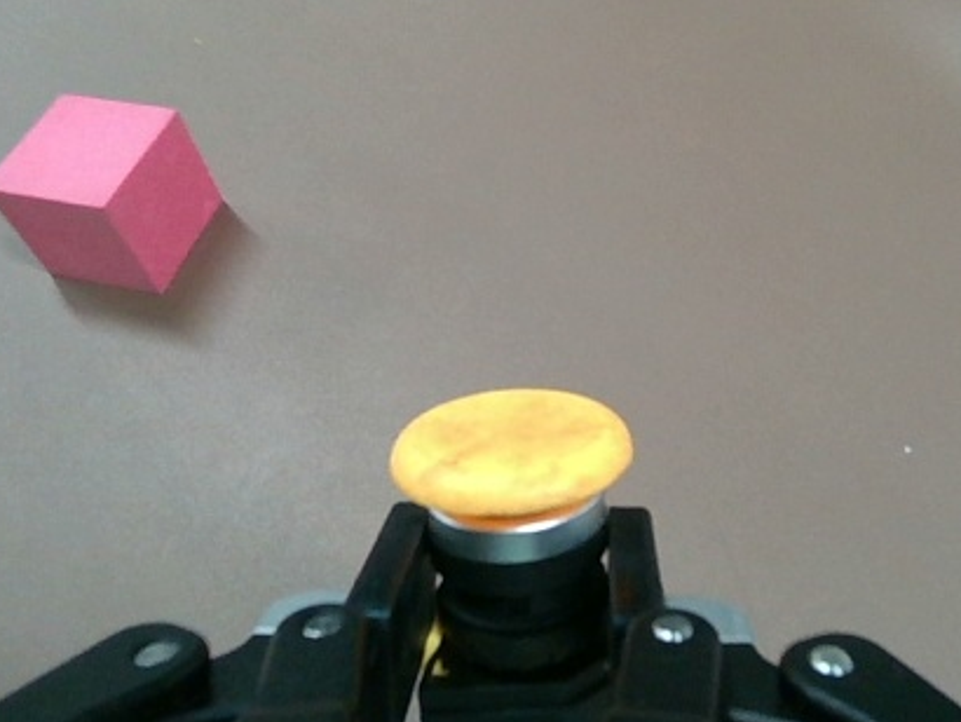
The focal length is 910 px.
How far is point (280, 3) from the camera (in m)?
0.538
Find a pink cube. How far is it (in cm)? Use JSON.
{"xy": [106, 191], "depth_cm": 36.0}
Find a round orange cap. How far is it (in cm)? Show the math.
Position in the image: (514, 453)
Opposite edges: (390, 459), (631, 459)
Apparent size = 631 − 390 = 241 px
True size ≈ 3.7 cm
Distance from the camera = focal length × true size / apparent size = 910 × 3.7 / 241 = 14.0 cm
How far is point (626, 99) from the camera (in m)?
0.466
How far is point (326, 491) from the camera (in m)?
0.337
